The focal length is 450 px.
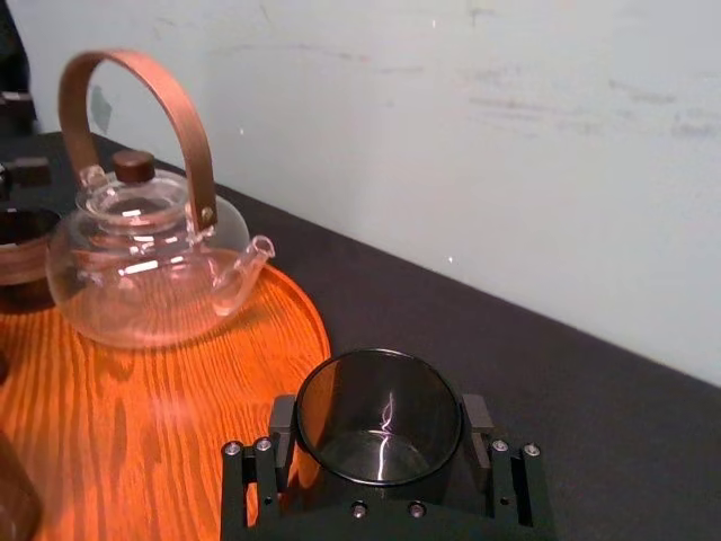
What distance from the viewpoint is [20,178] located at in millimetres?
295

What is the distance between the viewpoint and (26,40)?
78.0 cm

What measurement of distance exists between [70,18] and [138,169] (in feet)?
1.891

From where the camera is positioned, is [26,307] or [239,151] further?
[239,151]

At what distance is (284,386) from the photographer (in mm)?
292

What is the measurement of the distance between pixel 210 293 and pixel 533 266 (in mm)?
265

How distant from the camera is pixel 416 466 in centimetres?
19.6

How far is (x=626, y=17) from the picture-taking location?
0.279 m

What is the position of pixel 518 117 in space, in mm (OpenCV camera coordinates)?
(121, -124, 342)

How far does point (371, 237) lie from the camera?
479 mm

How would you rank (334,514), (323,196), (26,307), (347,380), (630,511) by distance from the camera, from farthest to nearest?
(323,196) > (26,307) > (630,511) > (347,380) > (334,514)

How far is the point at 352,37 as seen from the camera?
15.72 inches

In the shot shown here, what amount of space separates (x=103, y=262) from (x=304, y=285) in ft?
0.541

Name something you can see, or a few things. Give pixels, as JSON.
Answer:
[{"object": "dark glass", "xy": [379, 411]}]

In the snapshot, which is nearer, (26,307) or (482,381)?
(482,381)

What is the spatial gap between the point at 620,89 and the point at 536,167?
75 mm

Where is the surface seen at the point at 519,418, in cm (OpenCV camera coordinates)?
(10.1, 9.1, 28.5)

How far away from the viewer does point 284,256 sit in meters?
0.444
